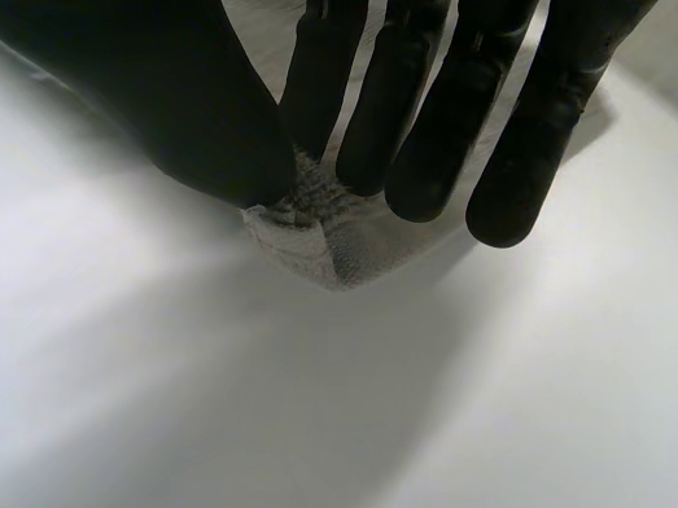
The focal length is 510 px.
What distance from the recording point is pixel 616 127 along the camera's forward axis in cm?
45.3

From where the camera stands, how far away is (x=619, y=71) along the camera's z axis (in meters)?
0.54

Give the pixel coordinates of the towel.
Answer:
(316,231)

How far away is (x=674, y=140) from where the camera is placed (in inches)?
18.52

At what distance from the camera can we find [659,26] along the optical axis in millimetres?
508

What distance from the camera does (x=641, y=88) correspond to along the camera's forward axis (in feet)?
1.75
